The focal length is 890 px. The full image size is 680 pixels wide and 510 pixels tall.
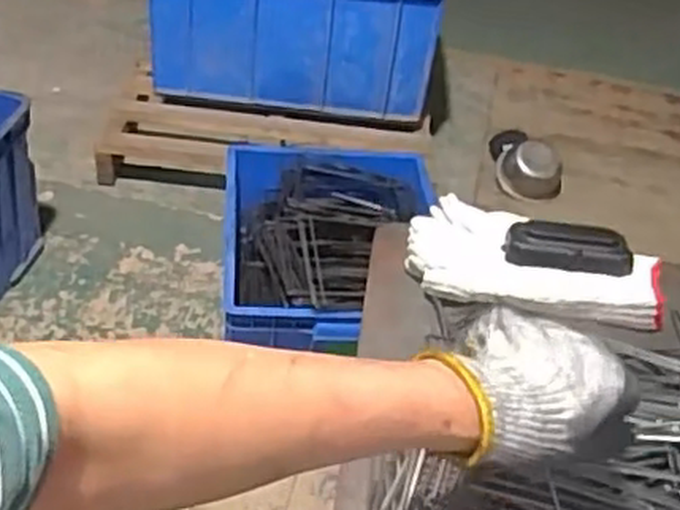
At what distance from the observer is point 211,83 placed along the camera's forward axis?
89.82 inches

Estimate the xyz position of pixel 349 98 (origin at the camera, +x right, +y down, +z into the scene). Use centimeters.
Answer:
(2.4, -39.5, 225.1)

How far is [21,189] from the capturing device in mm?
1803

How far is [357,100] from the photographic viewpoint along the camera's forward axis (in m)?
2.246

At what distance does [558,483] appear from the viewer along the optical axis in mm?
557

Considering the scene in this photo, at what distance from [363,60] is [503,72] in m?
0.566

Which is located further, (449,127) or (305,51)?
(449,127)

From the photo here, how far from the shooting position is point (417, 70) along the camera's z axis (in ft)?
7.105

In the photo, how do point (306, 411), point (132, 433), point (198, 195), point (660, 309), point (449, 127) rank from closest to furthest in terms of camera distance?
point (132, 433) < point (306, 411) < point (660, 309) < point (198, 195) < point (449, 127)

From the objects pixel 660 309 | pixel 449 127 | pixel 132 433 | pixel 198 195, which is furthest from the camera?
pixel 449 127

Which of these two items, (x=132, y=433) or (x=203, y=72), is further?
(x=203, y=72)

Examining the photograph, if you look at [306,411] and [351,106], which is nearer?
[306,411]

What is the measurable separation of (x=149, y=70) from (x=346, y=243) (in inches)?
37.24

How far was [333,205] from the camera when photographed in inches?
71.57

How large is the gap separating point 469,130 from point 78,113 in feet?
3.446

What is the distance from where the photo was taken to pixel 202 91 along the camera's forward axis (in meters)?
2.276

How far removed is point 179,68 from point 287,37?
0.313 meters

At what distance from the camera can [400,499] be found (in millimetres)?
545

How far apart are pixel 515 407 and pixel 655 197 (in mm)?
1942

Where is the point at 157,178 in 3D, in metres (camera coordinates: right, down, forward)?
(-0.429, -0.181, 2.092)

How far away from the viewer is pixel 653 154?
2.256 metres

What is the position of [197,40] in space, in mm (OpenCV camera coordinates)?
(-354, -533, 2206)

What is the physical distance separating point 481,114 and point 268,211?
905mm
